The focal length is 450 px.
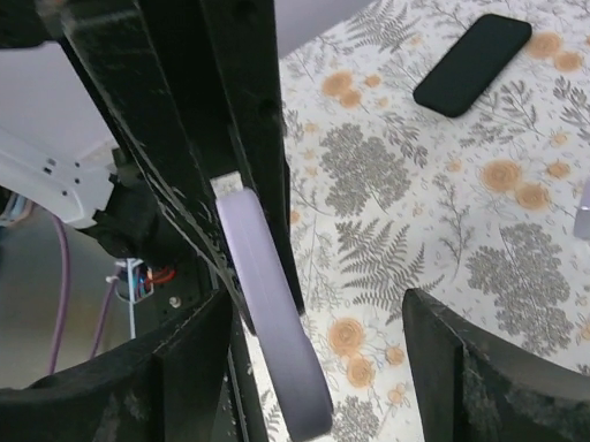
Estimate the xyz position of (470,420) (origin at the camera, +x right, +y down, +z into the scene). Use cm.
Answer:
(3.2, 3.6, 7.8)

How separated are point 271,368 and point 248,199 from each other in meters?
0.049

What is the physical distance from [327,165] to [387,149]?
80mm

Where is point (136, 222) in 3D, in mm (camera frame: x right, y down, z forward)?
(-181, 2, 528)

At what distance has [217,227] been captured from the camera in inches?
6.49

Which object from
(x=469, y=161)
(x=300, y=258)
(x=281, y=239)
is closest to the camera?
(x=281, y=239)

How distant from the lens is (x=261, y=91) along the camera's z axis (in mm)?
154

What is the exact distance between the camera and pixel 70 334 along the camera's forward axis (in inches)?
25.91

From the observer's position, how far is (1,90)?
2.368 ft

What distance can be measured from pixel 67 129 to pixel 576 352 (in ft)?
2.682

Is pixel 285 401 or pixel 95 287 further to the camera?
pixel 95 287

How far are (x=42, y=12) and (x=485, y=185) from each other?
0.440 metres

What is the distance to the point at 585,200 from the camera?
1.230 feet

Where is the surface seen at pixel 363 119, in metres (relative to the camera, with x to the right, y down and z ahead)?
(0.091, -0.134, 0.597)

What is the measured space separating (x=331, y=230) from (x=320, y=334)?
125 mm

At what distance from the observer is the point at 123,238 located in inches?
20.68

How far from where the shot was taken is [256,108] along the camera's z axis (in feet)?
0.513

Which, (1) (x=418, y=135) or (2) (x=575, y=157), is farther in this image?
(1) (x=418, y=135)

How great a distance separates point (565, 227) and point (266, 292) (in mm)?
402

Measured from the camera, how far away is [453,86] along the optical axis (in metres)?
0.541

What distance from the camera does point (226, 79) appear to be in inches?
5.88

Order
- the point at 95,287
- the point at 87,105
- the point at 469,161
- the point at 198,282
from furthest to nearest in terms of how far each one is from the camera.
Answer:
the point at 87,105 → the point at 95,287 → the point at 198,282 → the point at 469,161

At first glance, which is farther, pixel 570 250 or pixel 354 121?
pixel 354 121
